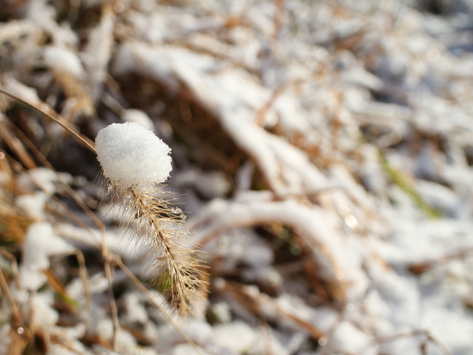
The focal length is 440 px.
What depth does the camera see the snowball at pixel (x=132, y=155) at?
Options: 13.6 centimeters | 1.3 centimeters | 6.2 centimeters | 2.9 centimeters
13.6 centimeters
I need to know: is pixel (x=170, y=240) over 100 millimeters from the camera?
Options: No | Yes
Yes
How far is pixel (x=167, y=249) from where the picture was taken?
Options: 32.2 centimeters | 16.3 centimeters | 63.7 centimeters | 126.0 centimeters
16.3 centimeters
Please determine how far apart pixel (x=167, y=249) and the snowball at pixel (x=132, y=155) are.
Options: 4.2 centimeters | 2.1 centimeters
4.2 centimeters
